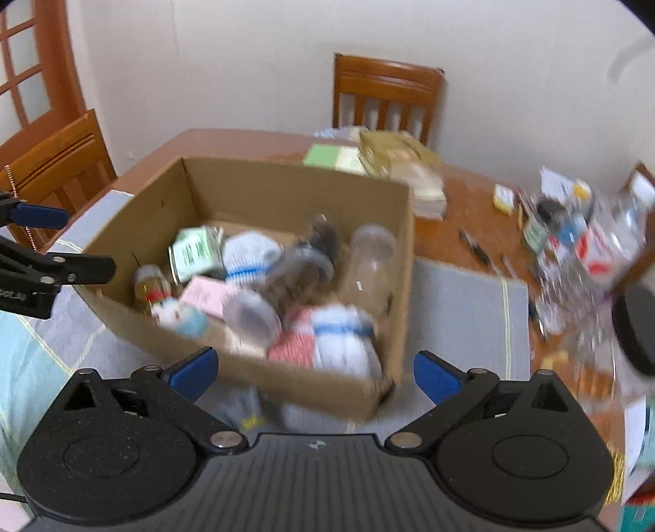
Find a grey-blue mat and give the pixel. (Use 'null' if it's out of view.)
458,310
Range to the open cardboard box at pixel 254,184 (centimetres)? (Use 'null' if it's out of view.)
That's 34.8 centimetres.
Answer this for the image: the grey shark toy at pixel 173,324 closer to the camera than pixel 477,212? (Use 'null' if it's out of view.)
null
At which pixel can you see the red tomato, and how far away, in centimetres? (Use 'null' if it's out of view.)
null
